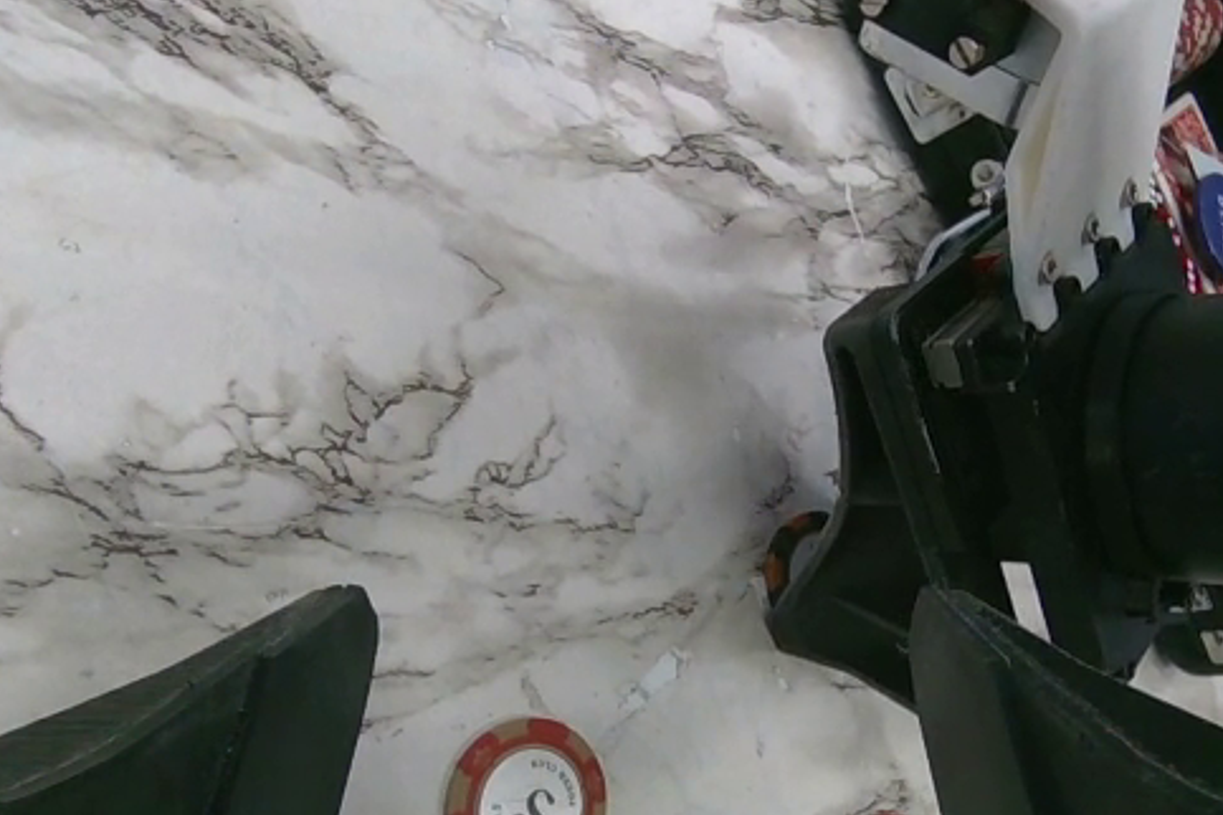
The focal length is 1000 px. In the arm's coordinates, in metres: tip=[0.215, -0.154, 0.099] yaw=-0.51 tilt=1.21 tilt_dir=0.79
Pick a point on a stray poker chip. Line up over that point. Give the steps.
Stray poker chip: pixel (527, 793)
Spot straight below the gripper: (418, 655)
Offset right in the picture ≈ 0.027 m
Offset up in the picture ≈ -0.031 m
Picture right, in the arm's axes = (cos(yaw), sin(yaw)) = (cos(-0.51), sin(-0.51)) = (0.873, -0.488)
Picture up, in the arm's axes = (-sin(yaw), cos(yaw)) = (0.488, 0.873)
Move = offset right × picture right + offset up × picture up = 0.027 × (0.873, -0.488) + (-0.031) × (0.488, 0.873) = (0.008, -0.040) m
Goal = tip + move = (0.215, -0.154) + (0.008, -0.040) = (0.223, -0.194) m
Length of the move = √(0.008² + (-0.040)²) = 0.041 m
Lined up to begin with (within 0.02 m)? 0.041 ≥ 0.02, so no
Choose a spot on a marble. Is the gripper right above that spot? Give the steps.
Marble: pixel (391, 234)
Spot straight below the gripper: (418, 655)
Offset right in the picture ≈ -0.015 m
Offset up in the picture ≈ 0.097 m
Picture right, in the arm's axes = (cos(yaw), sin(yaw)) = (cos(-0.51), sin(-0.51)) = (0.873, -0.488)
Picture up, in the arm's axes = (-sin(yaw), cos(yaw)) = (0.488, 0.873)
Move = offset right × picture right + offset up × picture up = -0.015 × (0.873, -0.488) + 0.097 × (0.488, 0.873) = (0.034, 0.092) m
Goal = tip + move = (0.215, -0.154) + (0.034, 0.092) = (0.249, -0.062) m
Length of the move = √(0.034² + 0.092²) = 0.098 m
Lined up (within 0.02 m)? 0.098 ≥ 0.02, so no
